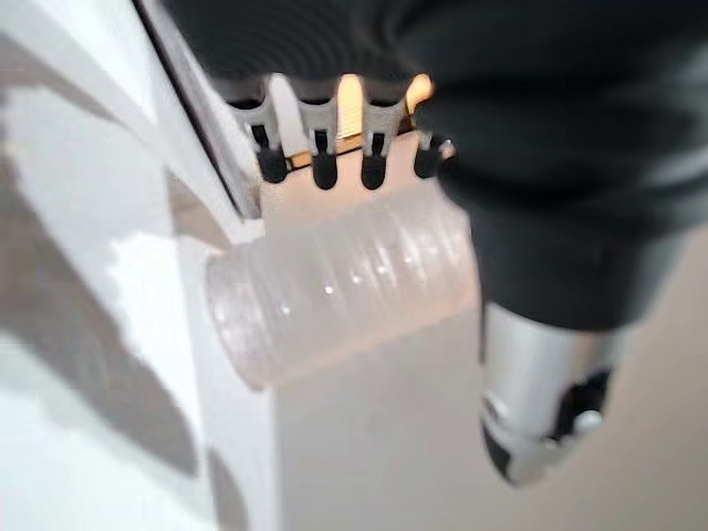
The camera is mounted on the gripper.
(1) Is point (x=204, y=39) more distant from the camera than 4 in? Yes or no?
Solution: no
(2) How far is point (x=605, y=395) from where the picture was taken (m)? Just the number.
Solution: 0.065
